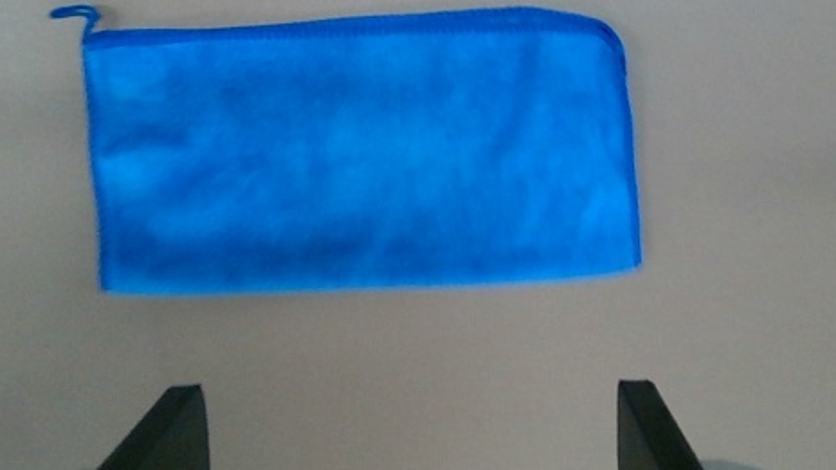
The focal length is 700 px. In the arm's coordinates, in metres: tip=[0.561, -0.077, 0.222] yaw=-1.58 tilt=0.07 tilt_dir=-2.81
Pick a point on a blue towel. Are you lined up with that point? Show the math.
Blue towel: pixel (427, 148)
Where the gripper would land: (424, 179)
Offset right in the picture ≈ 0.002 m
Offset up in the picture ≈ 0.017 m
Picture right, in the arm's axes = (cos(yaw), sin(yaw)) = (cos(-1.58), sin(-1.58)) = (-0.009, -1.000)
Picture up, in the arm's axes = (-sin(yaw), cos(yaw)) = (1.000, -0.009)
Move = offset right × picture right + offset up × picture up = 0.002 × (-0.009, -1.000) + 0.017 × (1.000, -0.009) = (0.017, -0.002) m
Goal = tip + move = (0.561, -0.077) + (0.017, -0.002) = (0.578, -0.079) m
Distance to move = √(0.017² + (-0.002)²) = 0.017 m
Lined up (within 0.02 m)? 0.017 < 0.02, so yes
